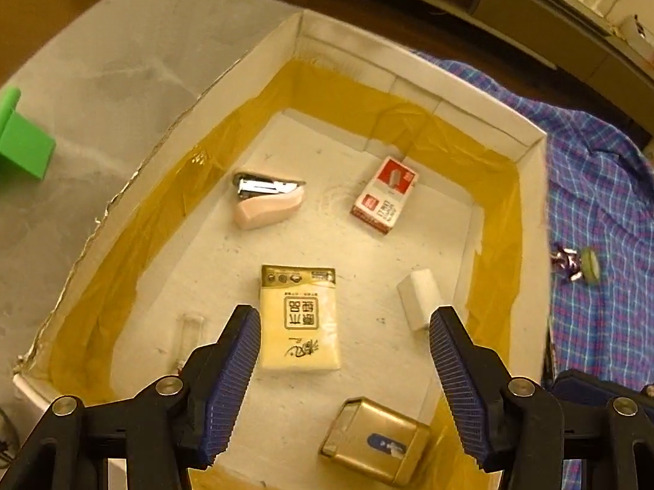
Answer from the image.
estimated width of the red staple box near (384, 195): 3.7 centimetres
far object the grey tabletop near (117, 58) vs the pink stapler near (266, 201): the grey tabletop
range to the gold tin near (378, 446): 19.4 centimetres
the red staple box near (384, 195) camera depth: 32.6 centimetres
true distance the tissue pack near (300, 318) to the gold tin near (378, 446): 9.9 centimetres
